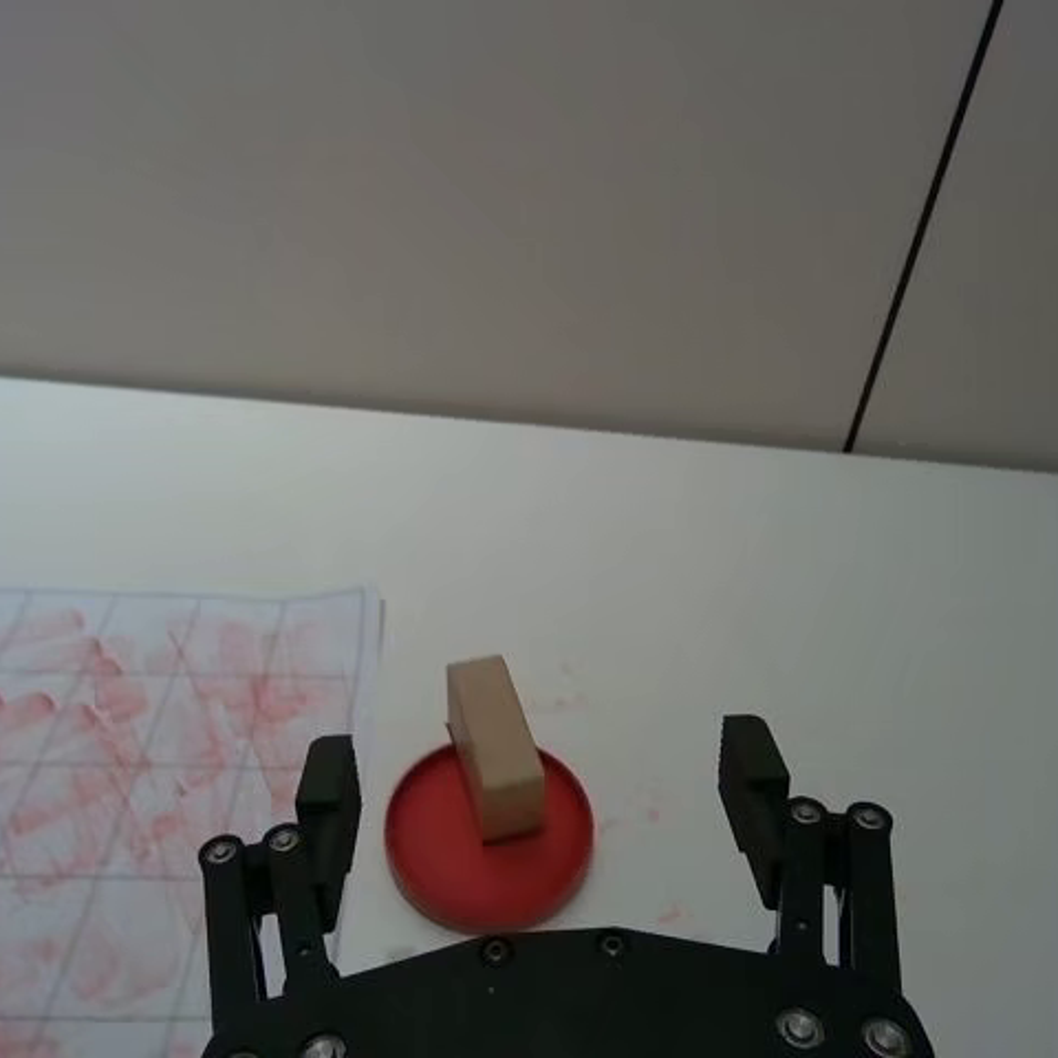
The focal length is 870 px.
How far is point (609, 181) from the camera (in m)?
0.36
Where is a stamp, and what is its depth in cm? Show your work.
Location: (492, 752)
Endpoints: (467, 660), (524, 834)
Size in pixels = √((524 - 467)² + (834 - 660)²) = 183 px
Actual size ≈ 5.4 cm
Distance from the camera = focal length × actual size / size in pixels = 870 × 5.4 / 183 = 25.7 cm
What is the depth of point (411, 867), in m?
0.25
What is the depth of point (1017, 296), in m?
0.38
